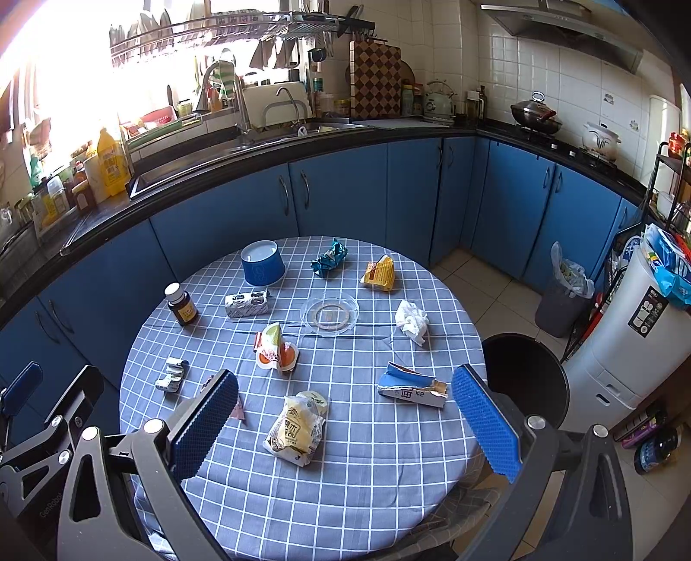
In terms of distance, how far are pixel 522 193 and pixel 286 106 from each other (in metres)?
1.20

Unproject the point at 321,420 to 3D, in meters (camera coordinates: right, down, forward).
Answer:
(-0.026, 0.147, 0.283)

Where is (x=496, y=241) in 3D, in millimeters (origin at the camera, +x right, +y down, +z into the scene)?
(875, -301, 1343)

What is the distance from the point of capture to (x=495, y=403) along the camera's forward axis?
76mm

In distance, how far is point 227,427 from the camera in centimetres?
27.9

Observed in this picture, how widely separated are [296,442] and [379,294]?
0.27 meters

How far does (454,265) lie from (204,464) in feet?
5.05

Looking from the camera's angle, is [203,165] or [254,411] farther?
[203,165]

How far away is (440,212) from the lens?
122.2 centimetres

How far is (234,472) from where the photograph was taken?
9.27 inches

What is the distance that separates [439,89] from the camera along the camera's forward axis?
1188mm

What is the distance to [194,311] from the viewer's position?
16.23 inches

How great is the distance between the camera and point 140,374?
327 millimetres

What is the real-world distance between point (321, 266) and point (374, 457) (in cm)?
32.3

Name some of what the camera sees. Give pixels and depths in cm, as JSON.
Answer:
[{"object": "white tissue", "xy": [413, 319], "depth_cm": 35.8}, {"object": "round table", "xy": [372, 471], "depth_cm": 24.0}, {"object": "yellow wrapper", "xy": [380, 273], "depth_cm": 44.2}, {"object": "grey lined bin", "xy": [562, 298], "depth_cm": 91.5}, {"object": "black bin", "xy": [529, 380], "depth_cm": 44.5}, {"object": "teal foil wrapper", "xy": [329, 257], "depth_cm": 48.7}]

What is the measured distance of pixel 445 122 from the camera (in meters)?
1.23

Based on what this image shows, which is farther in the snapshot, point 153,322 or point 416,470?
point 153,322

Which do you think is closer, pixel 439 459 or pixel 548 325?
pixel 439 459
